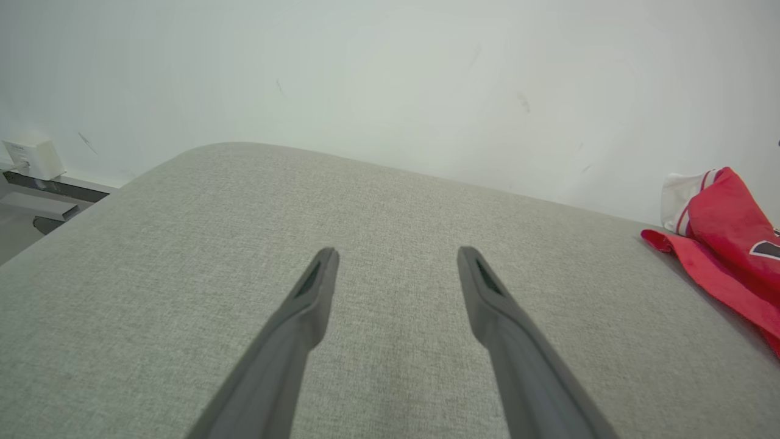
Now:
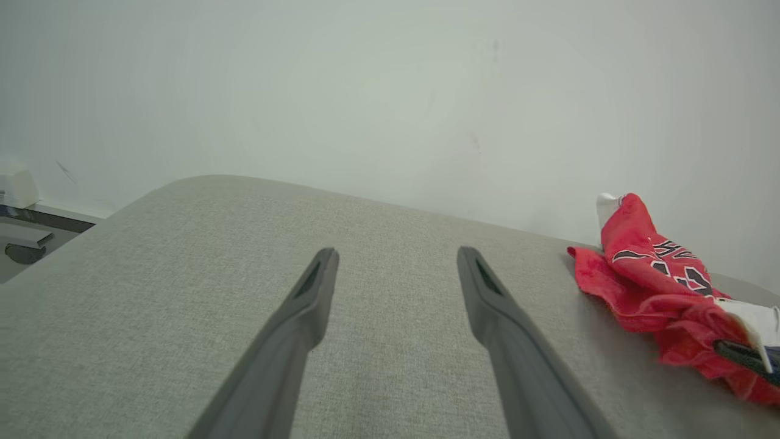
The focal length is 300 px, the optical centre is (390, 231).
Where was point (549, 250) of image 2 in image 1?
[619, 233]
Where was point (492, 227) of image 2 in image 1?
[549, 204]
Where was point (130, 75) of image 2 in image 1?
[142, 34]
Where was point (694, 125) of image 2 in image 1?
out of view
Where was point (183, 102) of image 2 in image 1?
[199, 63]
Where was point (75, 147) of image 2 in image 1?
[93, 115]
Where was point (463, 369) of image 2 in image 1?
hidden
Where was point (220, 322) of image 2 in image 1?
[236, 320]
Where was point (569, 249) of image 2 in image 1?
[645, 232]
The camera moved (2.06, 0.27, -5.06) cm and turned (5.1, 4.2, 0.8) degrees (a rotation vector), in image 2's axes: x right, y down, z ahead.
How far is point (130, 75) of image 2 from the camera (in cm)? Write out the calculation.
Same point in image 1: (142, 34)
Lens distortion: too large to triangulate
Depth ~ 54.3 cm
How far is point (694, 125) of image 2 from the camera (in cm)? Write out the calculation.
Same point in image 1: out of view, so can't triangulate
Depth ~ 55.4 cm
